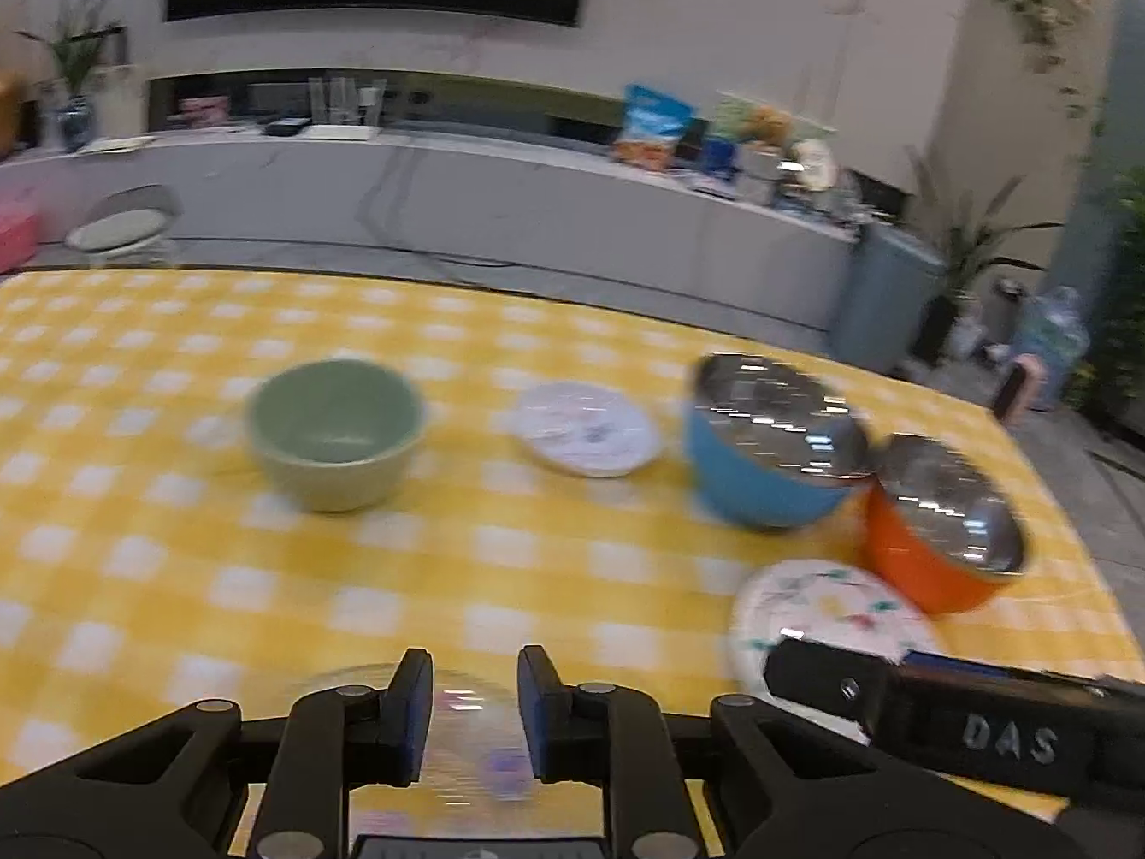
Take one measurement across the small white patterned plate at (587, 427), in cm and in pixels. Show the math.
Physical size: about 9.9 cm
Opposite edges: (511, 411), (661, 448)
Apparent size = sqrt((661 - 511)^2 + (448 - 411)^2) = 154 px
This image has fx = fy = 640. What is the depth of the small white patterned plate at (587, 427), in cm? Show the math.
Depth = focal length * physical size / apparent size = 640 * 9.9 / 154 = 41.1 cm
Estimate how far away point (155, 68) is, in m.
1.438
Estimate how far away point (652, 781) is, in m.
0.072
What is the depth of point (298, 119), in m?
1.493
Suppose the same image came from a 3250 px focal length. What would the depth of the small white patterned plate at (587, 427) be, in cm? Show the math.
Depth = focal length * physical size / apparent size = 3250 * 9.9 / 154 = 208.9 cm
